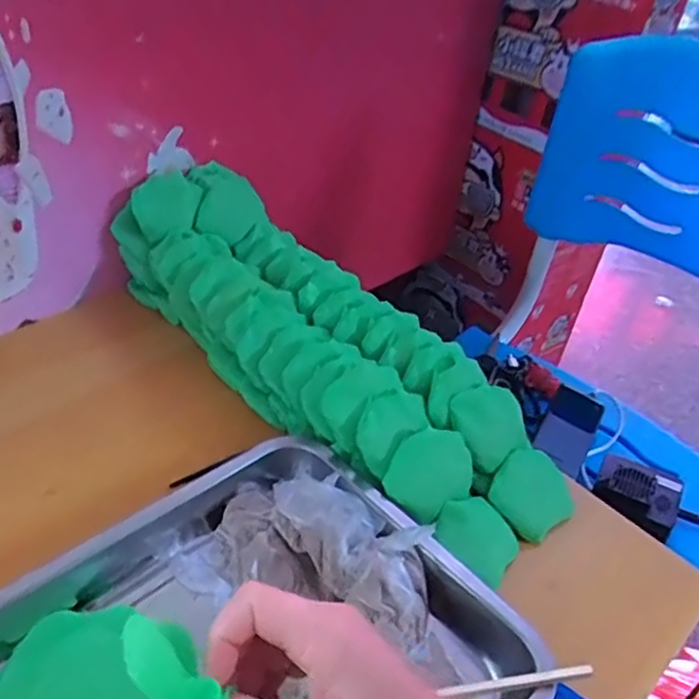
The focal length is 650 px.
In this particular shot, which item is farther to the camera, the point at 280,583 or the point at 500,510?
the point at 500,510

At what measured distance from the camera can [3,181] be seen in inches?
24.40

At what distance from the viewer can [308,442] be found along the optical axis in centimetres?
52.8

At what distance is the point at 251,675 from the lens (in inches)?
11.62

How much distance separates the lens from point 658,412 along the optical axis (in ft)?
5.858

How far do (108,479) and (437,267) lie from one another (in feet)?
3.297

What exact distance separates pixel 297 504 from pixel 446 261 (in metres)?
1.028

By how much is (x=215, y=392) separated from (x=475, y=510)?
0.253 metres

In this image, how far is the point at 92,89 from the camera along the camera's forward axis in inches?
25.21

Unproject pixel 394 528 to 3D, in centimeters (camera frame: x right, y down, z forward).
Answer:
(3.2, 12.8, 46.4)

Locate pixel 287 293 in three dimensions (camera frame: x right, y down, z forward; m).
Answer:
(-0.060, -0.053, 0.621)

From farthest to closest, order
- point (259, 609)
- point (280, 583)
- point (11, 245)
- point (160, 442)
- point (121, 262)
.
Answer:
1. point (121, 262)
2. point (11, 245)
3. point (160, 442)
4. point (280, 583)
5. point (259, 609)

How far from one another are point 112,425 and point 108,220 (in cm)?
24.1

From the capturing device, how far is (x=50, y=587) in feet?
1.425

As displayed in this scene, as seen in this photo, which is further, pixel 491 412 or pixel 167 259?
pixel 167 259

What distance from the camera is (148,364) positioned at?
63.3 cm

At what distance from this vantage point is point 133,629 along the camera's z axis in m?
0.258

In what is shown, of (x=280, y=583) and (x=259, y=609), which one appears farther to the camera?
(x=280, y=583)

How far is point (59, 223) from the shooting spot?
0.673m

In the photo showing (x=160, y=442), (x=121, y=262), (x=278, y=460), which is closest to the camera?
(x=278, y=460)

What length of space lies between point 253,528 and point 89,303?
36.7 centimetres

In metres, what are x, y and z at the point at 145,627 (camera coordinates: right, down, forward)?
(-0.082, 0.111, 0.260)

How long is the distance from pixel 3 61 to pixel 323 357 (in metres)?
0.387
